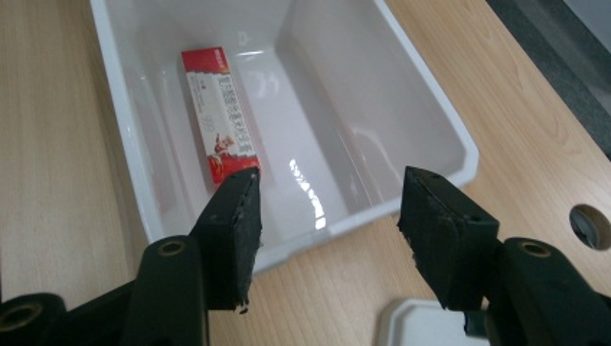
The range from the camera to the box seen at (219, 108) is 279 mm.
How much farther pixel (326, 85) is than the bin seen at (461, 154) from the camera: 145 mm.
The front-to-back separation from pixel (415, 146) back to pixel (245, 129) is 46 mm.
The distance separating pixel (326, 85) and the box seen at (219, 108) is roughly 114 mm.
From the viewpoint of this photo, pixel (490, 64) is 398 mm away.
Pixel (329, 105) is at a depth of 326 mm.
